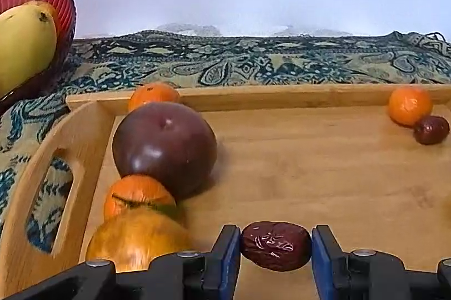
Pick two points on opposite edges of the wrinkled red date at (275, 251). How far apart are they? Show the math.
True size ~ 1.8 cm
Edges: (275, 221), (275, 271)
Size in the image = 271 - 221 = 50 px
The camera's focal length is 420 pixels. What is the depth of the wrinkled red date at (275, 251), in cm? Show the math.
Distance from the camera = focal length * true size / size in the image = 420 * 1.8 / 50 = 15.1 cm
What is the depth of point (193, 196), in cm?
25.4
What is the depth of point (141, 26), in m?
0.587
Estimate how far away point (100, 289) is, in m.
0.080
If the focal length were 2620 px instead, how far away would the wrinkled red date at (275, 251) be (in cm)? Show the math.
Distance from the camera = focal length * true size / size in the image = 2620 * 1.8 / 50 = 94.3 cm
